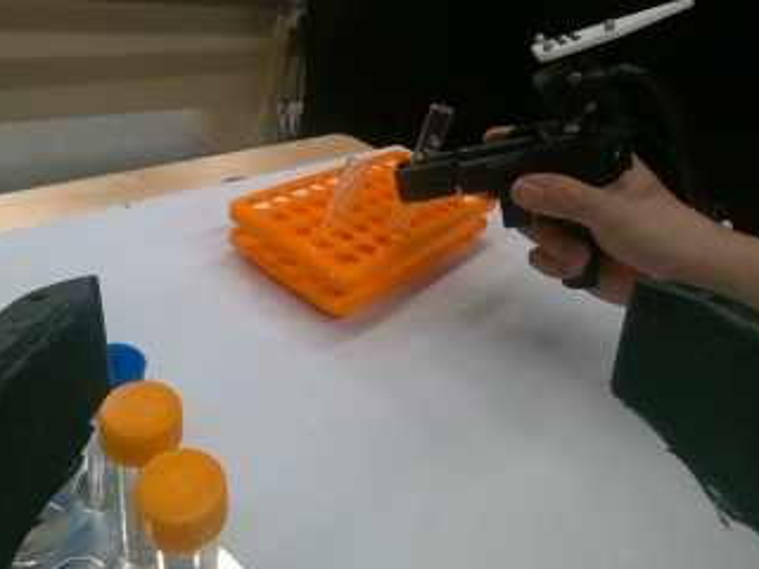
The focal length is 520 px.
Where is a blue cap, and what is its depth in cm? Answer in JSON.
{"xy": [126, 356], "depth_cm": 14.9}
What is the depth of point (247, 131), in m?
2.004
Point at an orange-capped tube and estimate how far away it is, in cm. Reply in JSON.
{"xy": [181, 503], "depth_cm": 11.0}
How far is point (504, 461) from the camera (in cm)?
29.7
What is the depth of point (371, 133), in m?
1.557
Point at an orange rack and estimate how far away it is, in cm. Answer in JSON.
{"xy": [345, 261], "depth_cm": 36.6}
